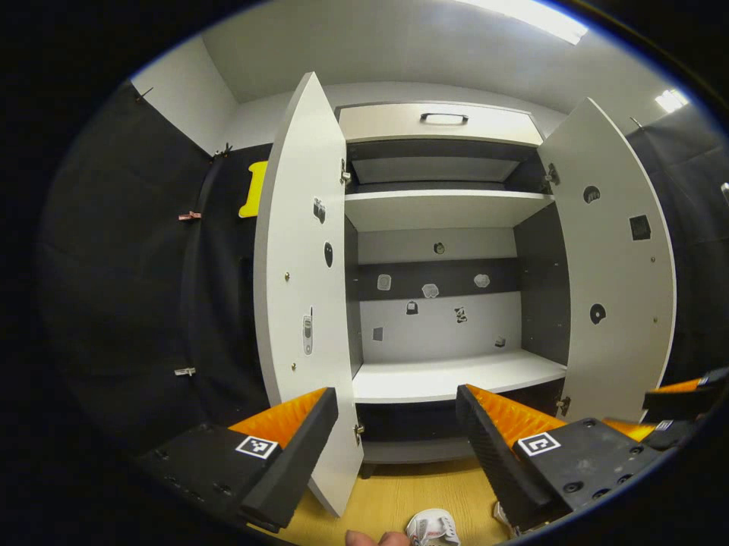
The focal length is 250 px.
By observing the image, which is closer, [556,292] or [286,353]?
[286,353]

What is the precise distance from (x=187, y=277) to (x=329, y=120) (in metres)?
0.882

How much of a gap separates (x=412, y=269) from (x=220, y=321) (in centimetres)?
80.3

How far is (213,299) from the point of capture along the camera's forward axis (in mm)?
889

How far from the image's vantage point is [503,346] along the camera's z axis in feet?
2.070

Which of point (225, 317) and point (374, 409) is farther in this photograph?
point (225, 317)

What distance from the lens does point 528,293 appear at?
582 mm

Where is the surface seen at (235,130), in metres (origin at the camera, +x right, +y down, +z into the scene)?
(-0.857, -1.013, 1.115)

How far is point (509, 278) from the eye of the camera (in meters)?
0.647

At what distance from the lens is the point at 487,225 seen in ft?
2.136

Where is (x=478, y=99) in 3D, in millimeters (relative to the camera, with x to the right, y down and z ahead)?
(635, -1209, 983)

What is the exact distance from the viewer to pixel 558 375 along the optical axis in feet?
1.146

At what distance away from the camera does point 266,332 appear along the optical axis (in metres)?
0.186

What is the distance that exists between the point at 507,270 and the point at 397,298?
355mm

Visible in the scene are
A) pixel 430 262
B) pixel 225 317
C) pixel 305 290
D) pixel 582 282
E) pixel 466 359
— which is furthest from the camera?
pixel 225 317

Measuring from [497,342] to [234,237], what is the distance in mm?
1099

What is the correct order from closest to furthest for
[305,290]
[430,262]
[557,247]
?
[305,290] → [557,247] → [430,262]

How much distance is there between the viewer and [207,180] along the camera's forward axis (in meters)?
0.971

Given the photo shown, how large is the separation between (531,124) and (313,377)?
837 millimetres

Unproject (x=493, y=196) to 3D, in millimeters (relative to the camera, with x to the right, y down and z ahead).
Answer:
(276, -192, 452)

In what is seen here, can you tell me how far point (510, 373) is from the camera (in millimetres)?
431

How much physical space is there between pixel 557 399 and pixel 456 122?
2.673 ft
